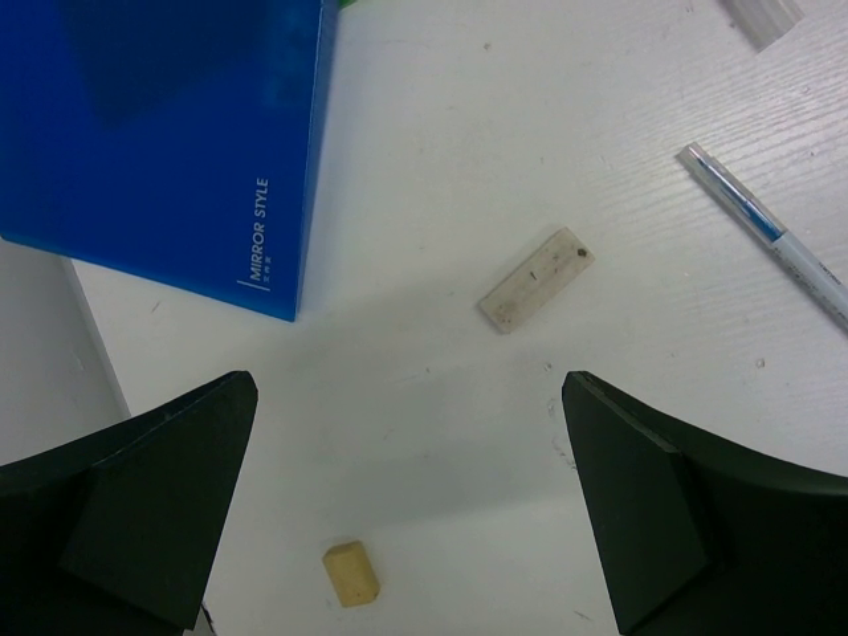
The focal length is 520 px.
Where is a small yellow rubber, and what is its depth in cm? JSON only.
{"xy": [351, 574], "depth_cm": 29.1}
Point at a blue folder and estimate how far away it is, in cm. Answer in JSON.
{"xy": [160, 133], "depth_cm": 28.2}
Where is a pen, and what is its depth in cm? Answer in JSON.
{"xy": [769, 232], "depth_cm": 21.5}
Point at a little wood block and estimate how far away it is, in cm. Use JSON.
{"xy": [533, 278], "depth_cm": 23.8}
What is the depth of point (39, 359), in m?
0.382
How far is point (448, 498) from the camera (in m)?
0.279
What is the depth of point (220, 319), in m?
0.300
